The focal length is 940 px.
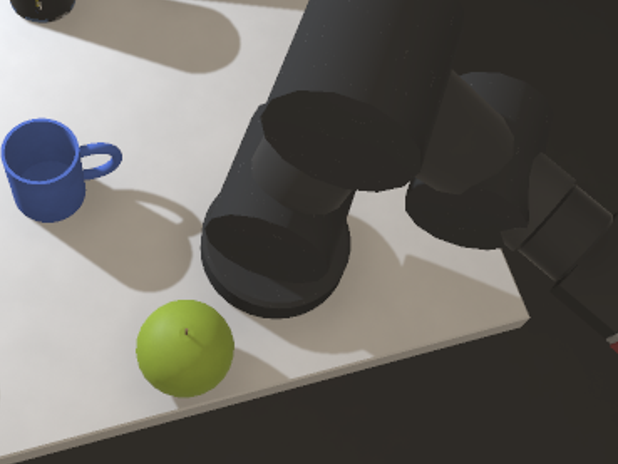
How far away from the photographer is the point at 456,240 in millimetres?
815

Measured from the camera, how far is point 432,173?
2.261 ft

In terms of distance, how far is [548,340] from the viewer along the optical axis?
1871 mm

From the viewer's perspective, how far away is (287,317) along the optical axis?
2.776 feet

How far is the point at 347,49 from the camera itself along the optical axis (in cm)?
54.9

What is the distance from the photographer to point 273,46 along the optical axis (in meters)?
0.98

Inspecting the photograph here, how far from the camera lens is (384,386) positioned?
178.5cm

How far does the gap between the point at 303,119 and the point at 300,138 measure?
2.1 cm

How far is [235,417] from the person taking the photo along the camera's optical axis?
172.0cm

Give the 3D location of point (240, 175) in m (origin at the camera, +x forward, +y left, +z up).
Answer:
(0.733, 0.053, 0.044)

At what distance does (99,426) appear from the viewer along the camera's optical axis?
789 mm

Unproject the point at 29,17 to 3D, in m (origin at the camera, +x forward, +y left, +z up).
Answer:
(0.940, 0.280, 0.215)

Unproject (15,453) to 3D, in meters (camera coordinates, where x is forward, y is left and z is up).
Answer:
(0.772, 0.240, -0.181)
